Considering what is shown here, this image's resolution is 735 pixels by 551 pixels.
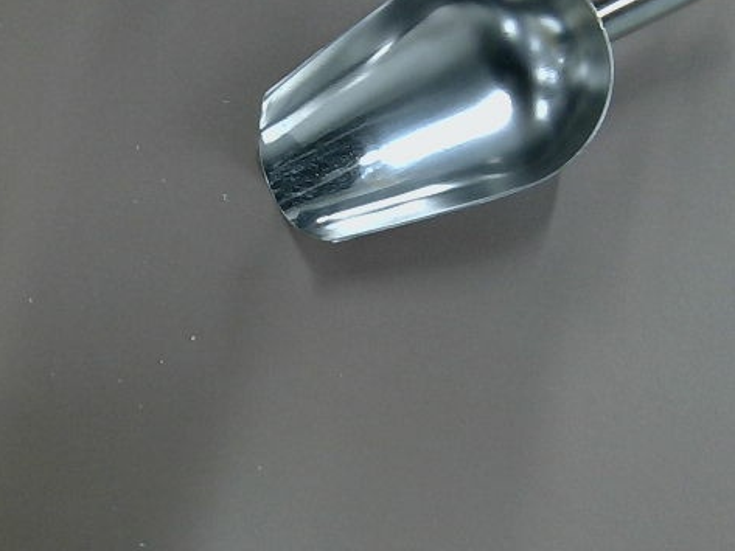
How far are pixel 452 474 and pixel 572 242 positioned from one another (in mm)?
114

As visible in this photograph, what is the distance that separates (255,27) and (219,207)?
3.30 inches

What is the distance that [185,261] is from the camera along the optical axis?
1.005 feet

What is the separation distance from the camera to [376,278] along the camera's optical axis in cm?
31.3

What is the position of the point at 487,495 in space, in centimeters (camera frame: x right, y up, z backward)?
(5.0, -9.3, -30.7)

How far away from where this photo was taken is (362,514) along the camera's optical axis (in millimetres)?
302

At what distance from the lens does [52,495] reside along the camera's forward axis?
29.2cm

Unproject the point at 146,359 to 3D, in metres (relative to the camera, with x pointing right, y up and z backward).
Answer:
(-0.093, -0.035, -0.301)

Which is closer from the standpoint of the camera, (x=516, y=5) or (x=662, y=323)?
(x=516, y=5)

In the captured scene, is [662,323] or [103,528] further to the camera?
[662,323]

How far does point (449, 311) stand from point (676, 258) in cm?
10.5

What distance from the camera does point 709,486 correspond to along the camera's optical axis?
31.6 cm

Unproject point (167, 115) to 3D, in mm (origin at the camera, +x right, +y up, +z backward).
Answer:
(-88, 70, -312)

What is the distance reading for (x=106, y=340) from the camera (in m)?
0.300

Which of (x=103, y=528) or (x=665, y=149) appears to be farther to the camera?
(x=665, y=149)

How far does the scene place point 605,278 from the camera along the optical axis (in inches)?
12.66

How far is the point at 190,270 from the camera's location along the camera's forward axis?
30.6cm

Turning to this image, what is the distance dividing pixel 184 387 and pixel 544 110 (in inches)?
7.43

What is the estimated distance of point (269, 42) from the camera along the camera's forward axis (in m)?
0.320

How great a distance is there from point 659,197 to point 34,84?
0.282 meters

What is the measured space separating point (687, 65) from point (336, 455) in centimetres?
23.8
